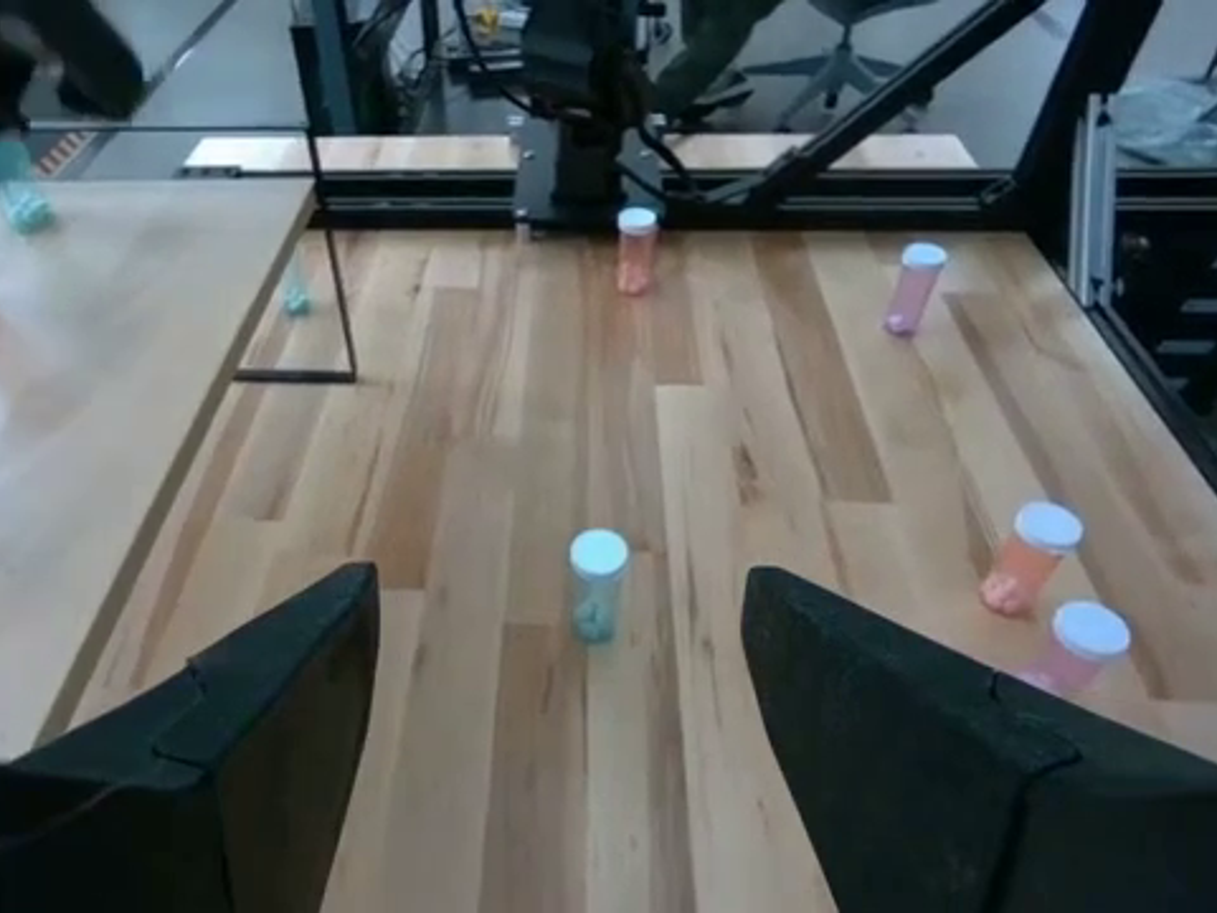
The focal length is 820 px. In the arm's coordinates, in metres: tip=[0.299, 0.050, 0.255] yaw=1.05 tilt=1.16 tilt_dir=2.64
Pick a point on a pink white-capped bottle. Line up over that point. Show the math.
Pink white-capped bottle: at (1091, 642)
Spot straight below the gripper: below the image
Offset right in the image ≈ 0.220 m
Offset up in the image ≈ 0.126 m
Image right, in the arm's axes = (cos(yaw), sin(yaw)) = (cos(1.05), sin(1.05)) = (0.498, 0.867)
Image up, in the arm's axes = (-sin(yaw), cos(yaw)) = (-0.867, 0.498)
Move = offset right × image right + offset up × image up = 0.220 × (0.498, 0.867) + 0.126 × (-0.867, 0.498) = (0.000, 0.253) m
Goal = tip + move = (0.299, 0.050) + (0.000, 0.253) = (0.299, 0.303) m
Length of the move = √(0.000² + 0.253²) = 0.253 m
Lined up before moving (within 0.02 m)? 0.253 ≥ 0.02, so no
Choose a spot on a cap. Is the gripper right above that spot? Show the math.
Cap: at (1045, 523)
Spot straight below the gripper: below the image
Offset right in the image ≈ 0.230 m
Offset up in the image ≈ 0.190 m
Image right, in the arm's axes = (cos(yaw), sin(yaw)) = (cos(1.05), sin(1.05)) = (0.498, 0.867)
Image up, in the arm's axes = (-sin(yaw), cos(yaw)) = (-0.867, 0.498)
Move = offset right × image right + offset up × image up = 0.230 × (0.498, 0.867) + 0.190 × (-0.867, 0.498) = (-0.050, 0.294) m
Goal = tip + move = (0.299, 0.050) + (-0.050, 0.294) = (0.249, 0.344) m
Length of the move = √((-0.050)² + 0.294²) = 0.298 m
Lined up (within 0.02 m)? 0.298 ≥ 0.02, so no
